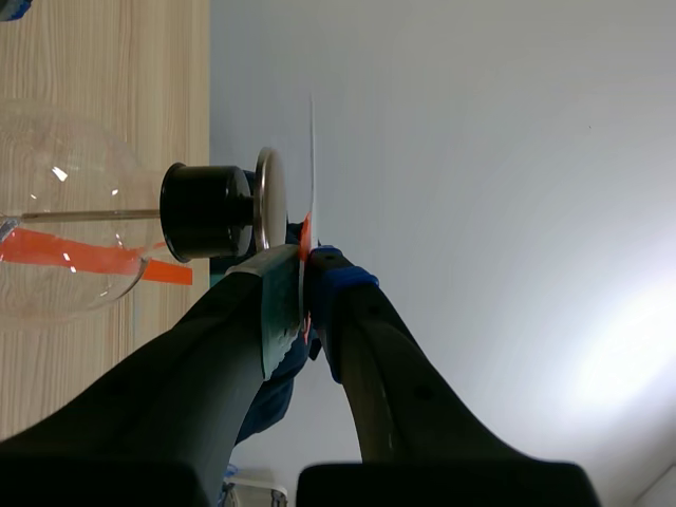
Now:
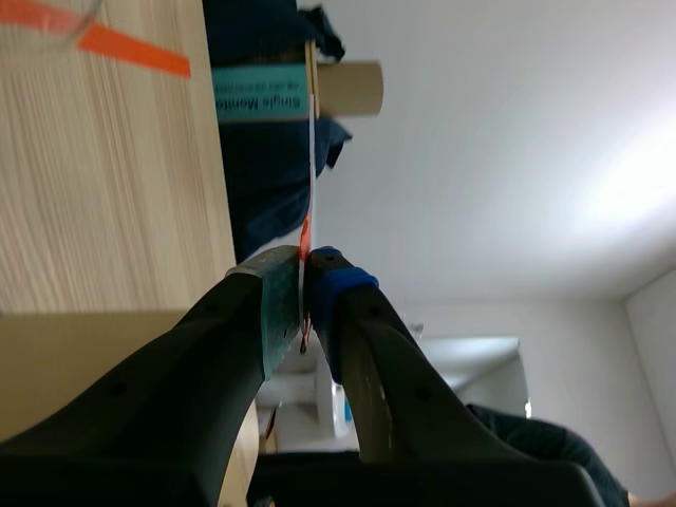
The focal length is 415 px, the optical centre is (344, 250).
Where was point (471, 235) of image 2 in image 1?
hidden
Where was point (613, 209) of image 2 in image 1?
[596, 394]
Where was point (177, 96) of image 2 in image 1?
[178, 302]
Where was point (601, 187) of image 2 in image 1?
[579, 372]
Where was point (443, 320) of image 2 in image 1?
out of view
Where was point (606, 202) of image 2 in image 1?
[588, 387]
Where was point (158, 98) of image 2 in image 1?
[162, 305]
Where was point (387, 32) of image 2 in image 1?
[365, 237]
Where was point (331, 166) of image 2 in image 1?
[313, 357]
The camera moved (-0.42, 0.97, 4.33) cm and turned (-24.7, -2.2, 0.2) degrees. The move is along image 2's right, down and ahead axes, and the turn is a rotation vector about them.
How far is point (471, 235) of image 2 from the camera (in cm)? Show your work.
Match in image 1: hidden, so can't triangulate
Depth ~ 179.5 cm
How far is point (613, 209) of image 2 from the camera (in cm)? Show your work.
Match in image 1: (596, 394)
Lens distortion: small
With the camera's turn undone = (596, 394) rotated by (24.7, 2.2, -0.2) degrees = (605, 210)
Parallax in x = 605 - 613 = -8 px, too small to triangulate
Depth ~ 155.6 cm
